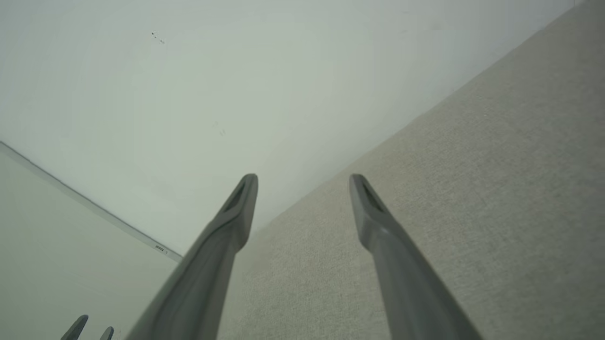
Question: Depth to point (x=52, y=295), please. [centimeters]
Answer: 71.1 cm

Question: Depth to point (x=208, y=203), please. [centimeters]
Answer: 84.3 cm

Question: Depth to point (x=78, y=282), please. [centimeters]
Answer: 77.7 cm

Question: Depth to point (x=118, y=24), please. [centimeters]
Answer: 55.4 cm

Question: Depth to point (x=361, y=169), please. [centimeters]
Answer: 41.6 cm

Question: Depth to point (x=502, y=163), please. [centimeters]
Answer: 21.7 cm

